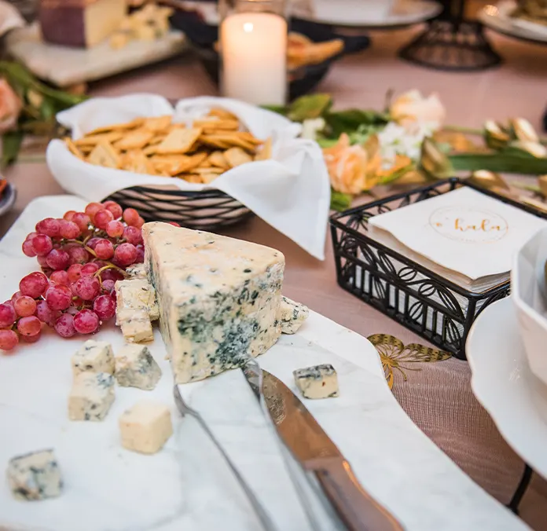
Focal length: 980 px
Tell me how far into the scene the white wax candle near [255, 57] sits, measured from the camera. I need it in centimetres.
118.8 centimetres, roughly.
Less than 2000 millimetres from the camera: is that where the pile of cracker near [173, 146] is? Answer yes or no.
yes
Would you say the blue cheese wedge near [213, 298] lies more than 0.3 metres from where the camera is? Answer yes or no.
yes
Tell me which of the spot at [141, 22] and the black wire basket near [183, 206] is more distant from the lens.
The spot at [141, 22] is further.
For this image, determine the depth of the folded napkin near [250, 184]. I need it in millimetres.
Around 914 millimetres.
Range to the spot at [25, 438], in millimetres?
The spot at [25, 438] sits about 707 millimetres away.
